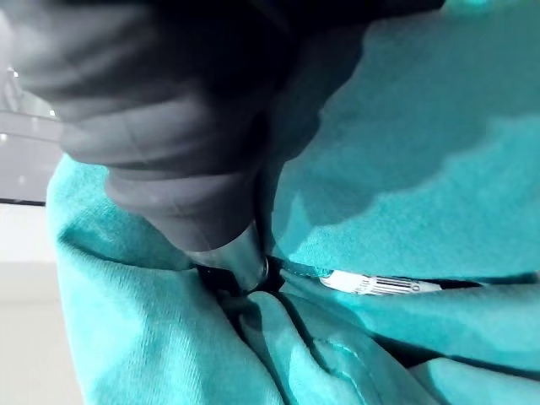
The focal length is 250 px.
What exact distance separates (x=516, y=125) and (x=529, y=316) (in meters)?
0.053

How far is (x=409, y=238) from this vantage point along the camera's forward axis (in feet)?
0.247

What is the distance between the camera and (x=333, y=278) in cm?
9.0

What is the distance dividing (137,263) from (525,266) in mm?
111

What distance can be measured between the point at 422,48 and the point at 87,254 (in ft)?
0.352

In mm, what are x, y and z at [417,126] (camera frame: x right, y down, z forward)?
(42, -23, 69)

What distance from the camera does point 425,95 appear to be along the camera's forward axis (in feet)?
0.219

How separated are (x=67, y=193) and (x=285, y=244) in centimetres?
6.9

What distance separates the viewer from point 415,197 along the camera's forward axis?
0.240 feet

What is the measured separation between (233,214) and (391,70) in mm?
57

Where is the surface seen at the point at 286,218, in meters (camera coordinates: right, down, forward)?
(0.008, 0.002, 0.086)

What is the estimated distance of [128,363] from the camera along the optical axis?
2.71 inches

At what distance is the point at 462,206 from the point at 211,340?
80 millimetres

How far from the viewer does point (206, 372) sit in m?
0.070

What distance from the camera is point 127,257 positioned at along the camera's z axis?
7.7cm

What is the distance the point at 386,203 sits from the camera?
7.5cm

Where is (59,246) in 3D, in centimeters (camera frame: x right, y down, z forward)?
(-6.1, 1.1, 7.6)

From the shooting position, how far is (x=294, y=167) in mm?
79
